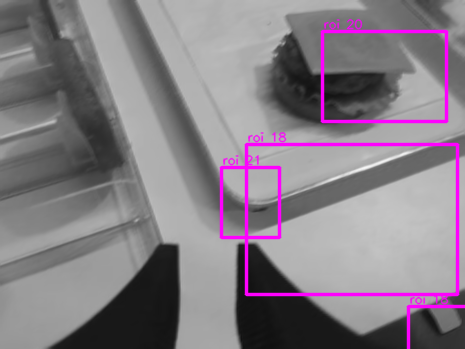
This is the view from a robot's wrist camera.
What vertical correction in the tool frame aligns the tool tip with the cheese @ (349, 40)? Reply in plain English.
It's 5.4 centimeters up.
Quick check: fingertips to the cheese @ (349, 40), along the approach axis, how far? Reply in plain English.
Approx. 25.8 centimeters.
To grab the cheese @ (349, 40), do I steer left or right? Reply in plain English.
The cheese @ (349, 40)? right.
